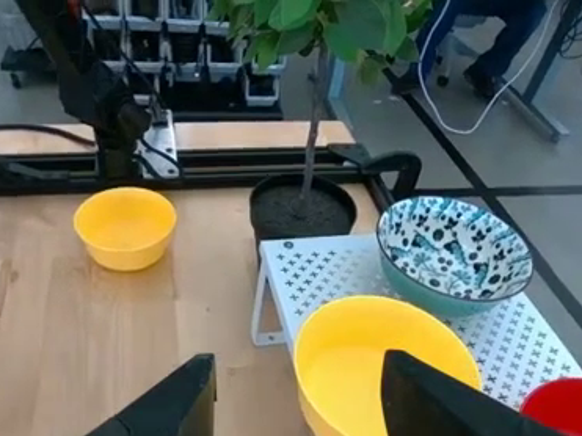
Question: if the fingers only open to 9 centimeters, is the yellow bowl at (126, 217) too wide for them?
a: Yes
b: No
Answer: a: Yes

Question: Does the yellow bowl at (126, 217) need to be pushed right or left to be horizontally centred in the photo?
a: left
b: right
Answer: b: right

